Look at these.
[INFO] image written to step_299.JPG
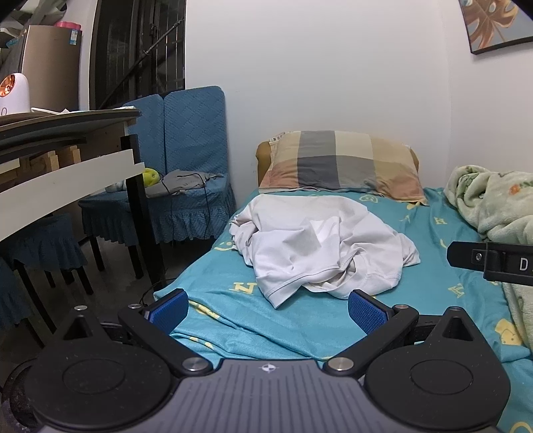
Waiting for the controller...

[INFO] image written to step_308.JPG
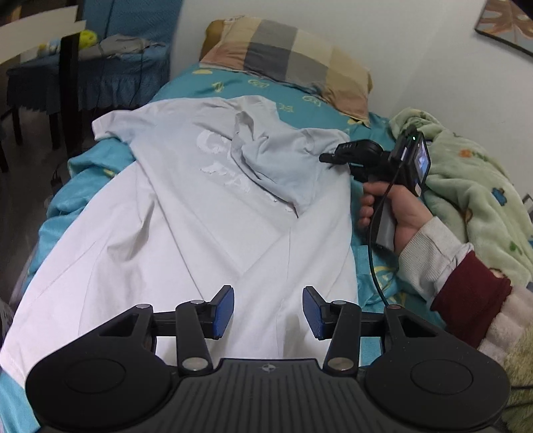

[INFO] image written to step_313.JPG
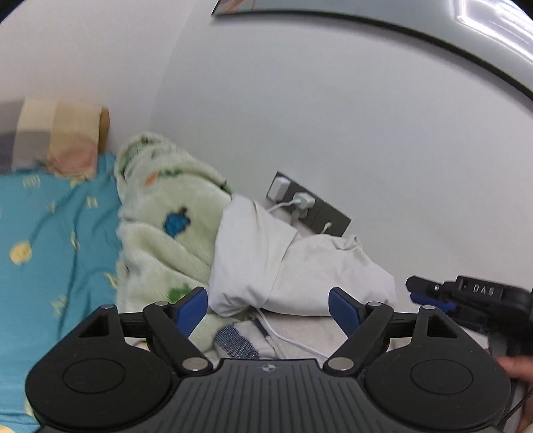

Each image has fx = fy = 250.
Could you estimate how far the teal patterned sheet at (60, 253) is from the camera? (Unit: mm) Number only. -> 429
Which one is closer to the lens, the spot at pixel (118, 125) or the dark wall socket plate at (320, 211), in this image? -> dark wall socket plate at (320, 211)
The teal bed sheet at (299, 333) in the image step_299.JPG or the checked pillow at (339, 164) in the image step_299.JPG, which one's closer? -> teal bed sheet
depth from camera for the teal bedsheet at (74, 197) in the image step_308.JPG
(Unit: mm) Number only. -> 247
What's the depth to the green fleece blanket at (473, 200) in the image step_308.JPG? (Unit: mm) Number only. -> 362
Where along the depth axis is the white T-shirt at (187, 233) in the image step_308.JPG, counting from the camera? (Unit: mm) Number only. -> 251
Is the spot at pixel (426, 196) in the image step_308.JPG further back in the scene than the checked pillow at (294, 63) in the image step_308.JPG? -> No
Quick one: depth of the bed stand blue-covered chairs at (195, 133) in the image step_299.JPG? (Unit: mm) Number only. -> 1257
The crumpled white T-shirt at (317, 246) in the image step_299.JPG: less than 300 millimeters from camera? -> No
